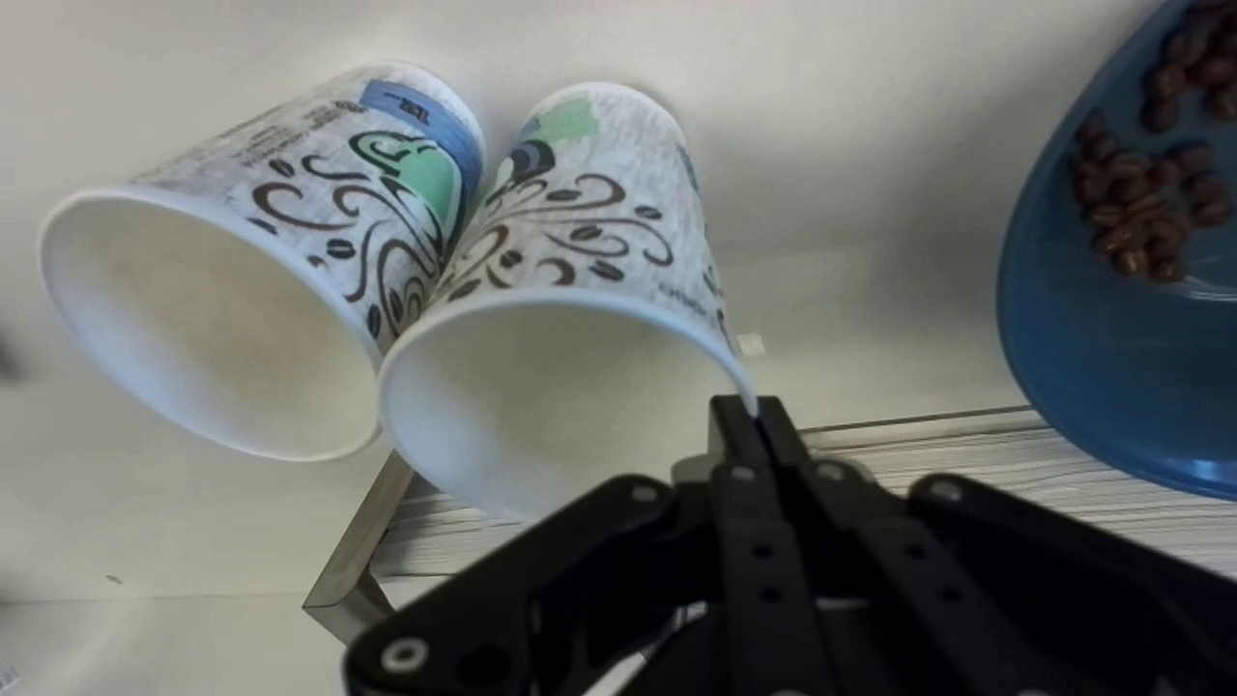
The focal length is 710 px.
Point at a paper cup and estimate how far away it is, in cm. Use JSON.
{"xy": [243, 269], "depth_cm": 21.5}
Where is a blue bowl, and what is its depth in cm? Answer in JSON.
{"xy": [1118, 344], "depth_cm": 22.9}
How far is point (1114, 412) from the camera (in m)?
0.22
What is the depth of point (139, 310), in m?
0.20
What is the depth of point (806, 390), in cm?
30.6
